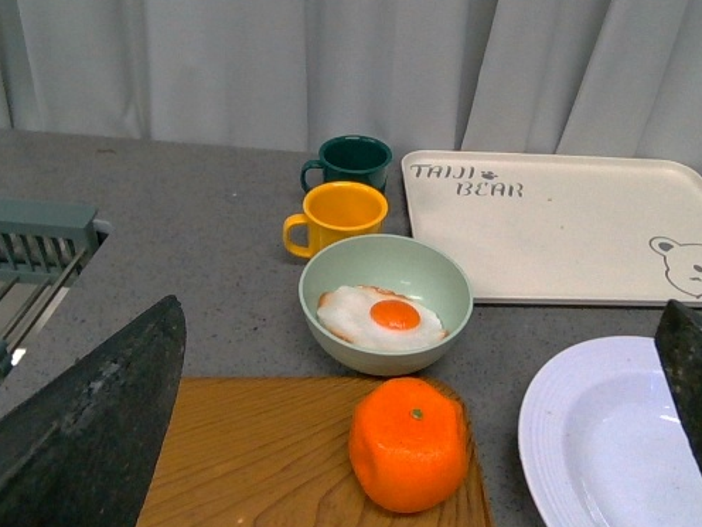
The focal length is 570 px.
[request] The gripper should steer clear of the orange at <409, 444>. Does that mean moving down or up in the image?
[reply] up
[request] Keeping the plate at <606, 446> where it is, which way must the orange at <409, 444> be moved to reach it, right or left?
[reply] right
